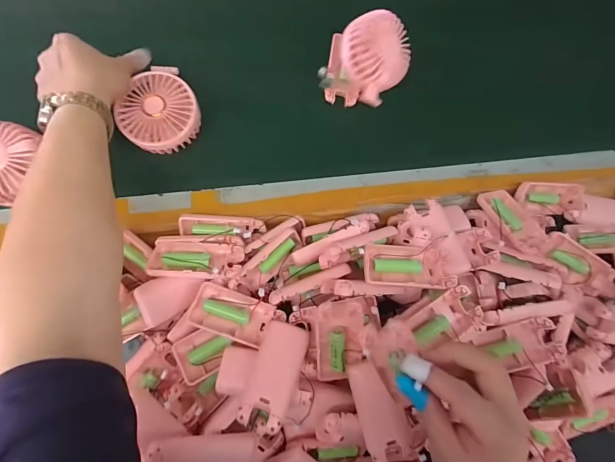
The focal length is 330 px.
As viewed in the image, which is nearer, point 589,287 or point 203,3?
point 589,287

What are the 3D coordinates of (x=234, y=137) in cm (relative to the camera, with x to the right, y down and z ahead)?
(-13.8, -17.8, 61.9)

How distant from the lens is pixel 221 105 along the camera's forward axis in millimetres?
602

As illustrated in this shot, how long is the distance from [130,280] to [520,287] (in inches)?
16.89

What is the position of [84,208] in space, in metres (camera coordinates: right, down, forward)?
(-0.177, -0.018, 0.258)

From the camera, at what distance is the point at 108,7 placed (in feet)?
1.625

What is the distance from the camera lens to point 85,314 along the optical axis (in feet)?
0.758

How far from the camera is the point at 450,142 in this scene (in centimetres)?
87.6

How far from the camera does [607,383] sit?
1.161 ft

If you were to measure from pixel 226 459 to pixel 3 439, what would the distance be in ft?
0.624

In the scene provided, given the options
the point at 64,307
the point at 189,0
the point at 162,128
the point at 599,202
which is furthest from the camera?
the point at 189,0

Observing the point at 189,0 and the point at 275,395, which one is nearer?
the point at 275,395

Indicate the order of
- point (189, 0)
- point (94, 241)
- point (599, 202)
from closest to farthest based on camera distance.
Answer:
point (94, 241)
point (599, 202)
point (189, 0)

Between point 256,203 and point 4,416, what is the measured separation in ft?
0.909

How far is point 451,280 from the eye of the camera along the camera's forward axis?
33.3cm

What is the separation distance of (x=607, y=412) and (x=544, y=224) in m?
0.232

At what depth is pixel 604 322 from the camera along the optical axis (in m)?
0.367

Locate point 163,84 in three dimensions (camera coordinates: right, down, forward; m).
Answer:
(-0.163, -0.166, 0.369)

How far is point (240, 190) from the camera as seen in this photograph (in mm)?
398

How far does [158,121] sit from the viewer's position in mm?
366

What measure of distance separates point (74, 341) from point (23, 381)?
1.26 inches

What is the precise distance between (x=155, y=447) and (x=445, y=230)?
358mm
